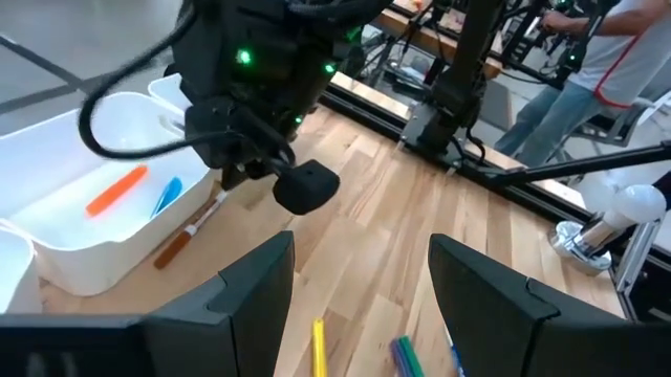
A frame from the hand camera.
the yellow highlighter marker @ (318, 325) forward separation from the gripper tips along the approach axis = 6.9 in.
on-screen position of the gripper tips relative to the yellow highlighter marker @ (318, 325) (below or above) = Above.
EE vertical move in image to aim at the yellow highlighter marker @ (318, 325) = Down.
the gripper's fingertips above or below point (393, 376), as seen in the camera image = Above.
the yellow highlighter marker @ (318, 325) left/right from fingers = Left: 1.2 in.
